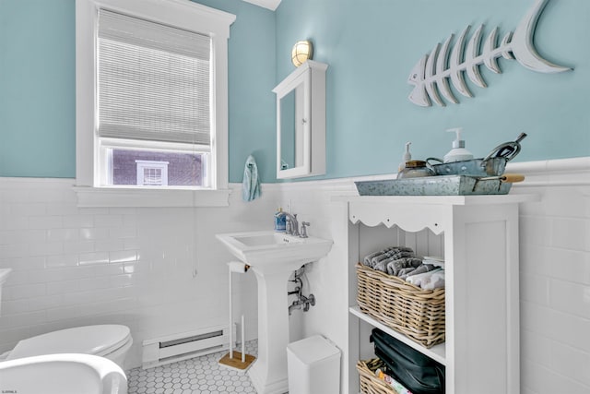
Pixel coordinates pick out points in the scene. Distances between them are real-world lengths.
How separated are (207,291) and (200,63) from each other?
1729 millimetres

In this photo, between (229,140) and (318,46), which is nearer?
(318,46)

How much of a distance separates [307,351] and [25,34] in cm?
248

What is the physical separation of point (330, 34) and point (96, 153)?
1705mm

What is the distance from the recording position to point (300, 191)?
2.11 m

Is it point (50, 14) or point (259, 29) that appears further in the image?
point (259, 29)

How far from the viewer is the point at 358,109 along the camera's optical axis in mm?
1581

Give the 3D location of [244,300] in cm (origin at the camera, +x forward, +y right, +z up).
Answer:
(235, -40, -83)

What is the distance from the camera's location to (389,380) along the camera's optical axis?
109 cm

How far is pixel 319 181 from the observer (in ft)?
6.18

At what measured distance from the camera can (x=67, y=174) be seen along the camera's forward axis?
187 cm

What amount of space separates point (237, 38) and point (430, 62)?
1714mm

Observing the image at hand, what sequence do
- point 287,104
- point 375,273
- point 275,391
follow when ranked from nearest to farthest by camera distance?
point 375,273 < point 275,391 < point 287,104

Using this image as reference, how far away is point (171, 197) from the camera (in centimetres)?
209

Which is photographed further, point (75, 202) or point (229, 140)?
point (229, 140)

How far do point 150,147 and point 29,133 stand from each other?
2.18 ft

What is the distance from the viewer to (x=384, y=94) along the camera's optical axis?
1412 millimetres

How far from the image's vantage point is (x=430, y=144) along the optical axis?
1.19 metres

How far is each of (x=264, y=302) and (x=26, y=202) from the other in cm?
155

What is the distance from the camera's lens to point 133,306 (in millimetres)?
2023

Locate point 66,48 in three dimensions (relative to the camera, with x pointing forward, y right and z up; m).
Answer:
(1.88, -1.46, 0.95)

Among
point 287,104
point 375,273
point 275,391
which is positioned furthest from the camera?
point 287,104

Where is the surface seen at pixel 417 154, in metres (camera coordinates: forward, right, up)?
(1.25, 0.52, 0.18)
